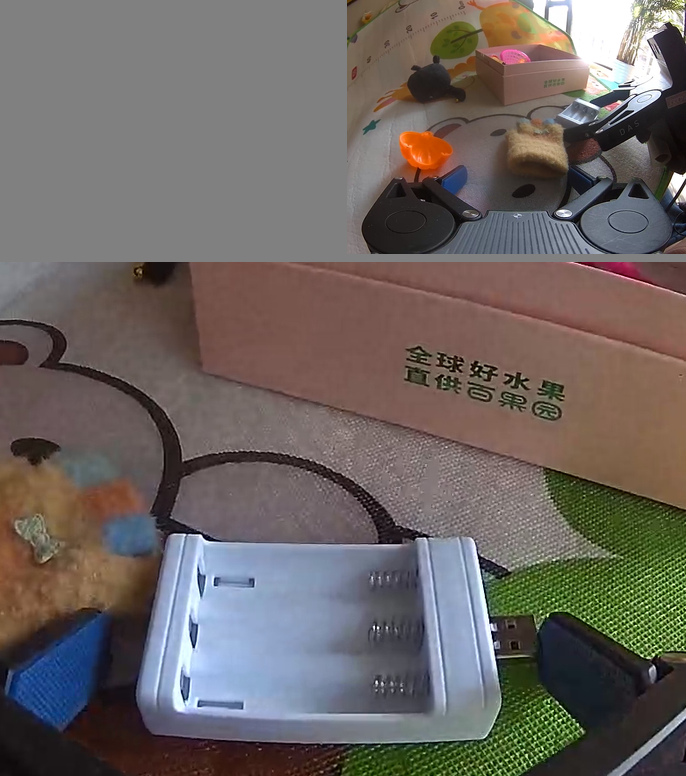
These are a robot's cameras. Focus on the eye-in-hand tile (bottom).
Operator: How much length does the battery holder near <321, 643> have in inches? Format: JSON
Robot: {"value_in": 3}
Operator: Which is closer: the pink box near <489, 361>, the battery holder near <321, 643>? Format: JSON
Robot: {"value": "battery holder"}
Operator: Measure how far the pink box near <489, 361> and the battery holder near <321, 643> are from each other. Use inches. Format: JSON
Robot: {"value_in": 4}
